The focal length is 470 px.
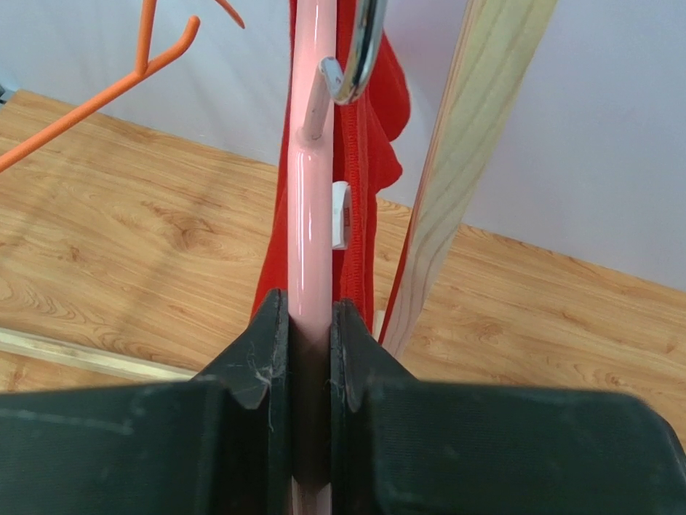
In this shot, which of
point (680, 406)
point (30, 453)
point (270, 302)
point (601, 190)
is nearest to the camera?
point (30, 453)

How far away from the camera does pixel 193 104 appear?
2.172 feet

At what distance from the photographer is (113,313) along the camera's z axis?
0.607 meters

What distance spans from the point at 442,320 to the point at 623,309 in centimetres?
23.6

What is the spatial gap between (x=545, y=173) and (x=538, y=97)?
109 mm

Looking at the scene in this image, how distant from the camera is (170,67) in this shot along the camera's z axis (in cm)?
61.1

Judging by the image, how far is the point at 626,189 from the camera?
51.8 cm

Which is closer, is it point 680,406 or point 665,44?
point 665,44

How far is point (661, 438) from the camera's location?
0.110 ft

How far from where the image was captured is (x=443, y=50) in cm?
45.0

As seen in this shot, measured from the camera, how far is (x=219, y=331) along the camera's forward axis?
600mm

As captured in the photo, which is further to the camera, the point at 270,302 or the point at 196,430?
the point at 270,302

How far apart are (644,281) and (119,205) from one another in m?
0.745

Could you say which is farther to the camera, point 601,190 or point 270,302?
point 601,190

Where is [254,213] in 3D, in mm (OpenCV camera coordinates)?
(-131, -64, 681)

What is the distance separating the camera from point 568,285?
637 mm

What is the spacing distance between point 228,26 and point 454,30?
25.4cm

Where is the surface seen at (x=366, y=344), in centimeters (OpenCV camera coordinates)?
(0.5, 1.9, 10.2)

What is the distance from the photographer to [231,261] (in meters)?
0.645

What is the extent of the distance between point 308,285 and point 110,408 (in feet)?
0.266

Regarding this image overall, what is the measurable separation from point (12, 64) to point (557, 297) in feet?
2.980

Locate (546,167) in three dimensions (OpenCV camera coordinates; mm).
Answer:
(226, -100, 533)

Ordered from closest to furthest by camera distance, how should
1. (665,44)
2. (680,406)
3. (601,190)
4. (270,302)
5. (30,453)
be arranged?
(30,453) → (270,302) → (665,44) → (601,190) → (680,406)
